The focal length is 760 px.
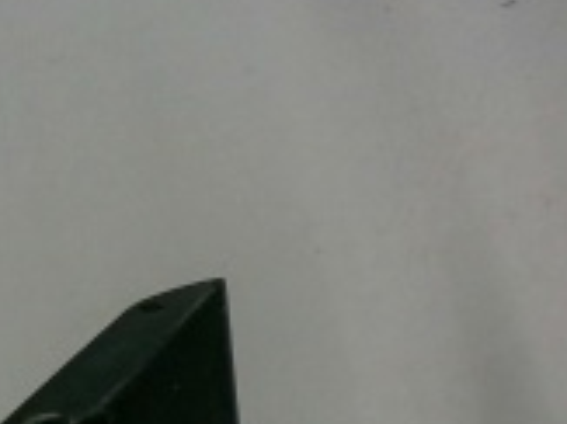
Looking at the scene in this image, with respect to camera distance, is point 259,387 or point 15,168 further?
point 15,168

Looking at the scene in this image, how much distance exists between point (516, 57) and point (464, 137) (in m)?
0.032

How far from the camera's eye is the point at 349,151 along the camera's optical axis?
237 millimetres

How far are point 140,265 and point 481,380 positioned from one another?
10.8cm

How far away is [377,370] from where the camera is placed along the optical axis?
0.213 m

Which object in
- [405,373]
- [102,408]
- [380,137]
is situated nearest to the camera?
[102,408]

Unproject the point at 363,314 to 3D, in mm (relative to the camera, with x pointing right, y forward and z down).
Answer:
(24, 220, 30)

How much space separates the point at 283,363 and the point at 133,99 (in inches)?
3.96

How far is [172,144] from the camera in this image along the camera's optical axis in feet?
0.830

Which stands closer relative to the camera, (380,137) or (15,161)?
(380,137)

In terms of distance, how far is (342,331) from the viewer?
0.220 metres

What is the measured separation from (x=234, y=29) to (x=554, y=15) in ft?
0.341

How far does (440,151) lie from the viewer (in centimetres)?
23.0

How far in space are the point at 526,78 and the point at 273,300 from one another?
0.342 feet

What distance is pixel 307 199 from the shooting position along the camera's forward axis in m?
0.236

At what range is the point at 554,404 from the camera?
197mm

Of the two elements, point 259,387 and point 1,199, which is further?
point 1,199

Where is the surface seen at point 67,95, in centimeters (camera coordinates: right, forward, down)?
(-6.7, 26.8, -3.7)

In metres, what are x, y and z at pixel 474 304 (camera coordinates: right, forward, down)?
(0.055, 0.212, 0.026)

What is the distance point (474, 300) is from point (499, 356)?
0.018 m

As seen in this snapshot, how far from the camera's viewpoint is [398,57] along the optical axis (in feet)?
0.800

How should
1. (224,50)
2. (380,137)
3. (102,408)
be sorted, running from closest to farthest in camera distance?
1. (102,408)
2. (380,137)
3. (224,50)

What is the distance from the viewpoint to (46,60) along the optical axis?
0.900 ft
